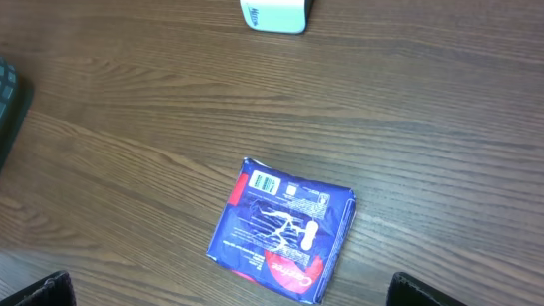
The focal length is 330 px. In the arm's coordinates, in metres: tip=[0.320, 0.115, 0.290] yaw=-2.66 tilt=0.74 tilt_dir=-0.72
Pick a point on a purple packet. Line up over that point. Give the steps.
Purple packet: at (283, 225)
Spot straight below the gripper: (308, 265)
Offset right in the picture ≈ -0.021 m
Offset up in the picture ≈ 0.039 m
Picture right, in the arm's axes = (cos(yaw), sin(yaw)) = (cos(-2.66), sin(-2.66)) = (-0.886, -0.463)
Picture up, in the arm's axes = (-sin(yaw), cos(yaw)) = (0.463, -0.886)
Move = offset right × picture right + offset up × picture up = -0.021 × (-0.886, -0.463) + 0.039 × (0.463, -0.886) = (0.037, -0.025) m
New position = tip + move = (0.320, 0.115) + (0.037, -0.025) = (0.357, 0.090) m
Length of the move = √(0.037² + (-0.025)²) = 0.045 m
Lined up already (within 0.02 m)? 0.045 ≥ 0.02, so no
